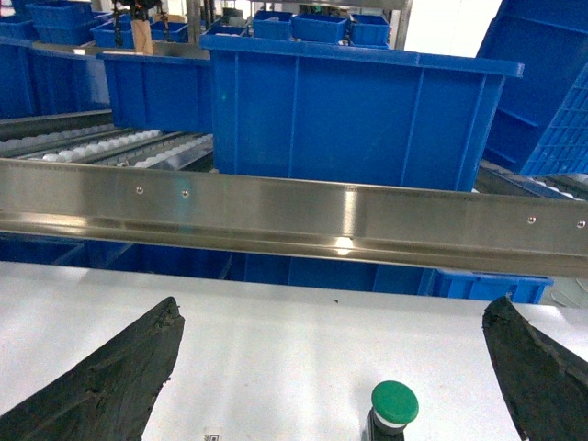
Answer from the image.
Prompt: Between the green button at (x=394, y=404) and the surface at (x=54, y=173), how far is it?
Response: approx. 448mm

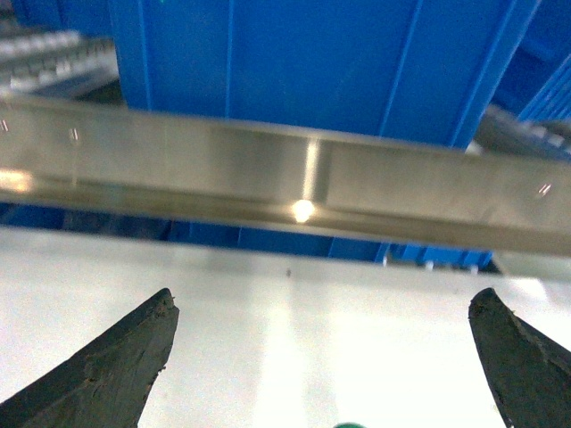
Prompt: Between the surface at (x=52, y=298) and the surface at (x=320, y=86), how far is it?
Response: approx. 329mm

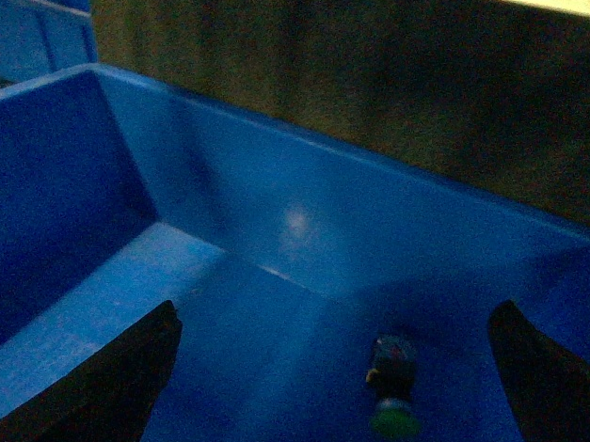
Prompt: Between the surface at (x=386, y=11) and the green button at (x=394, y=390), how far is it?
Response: approx. 277mm

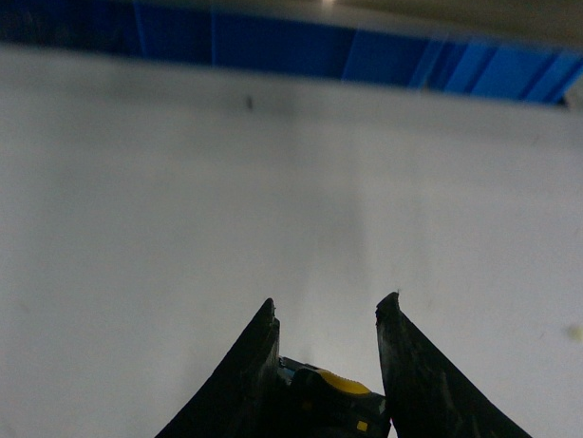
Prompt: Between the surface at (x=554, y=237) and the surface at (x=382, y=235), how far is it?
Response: approx. 119mm

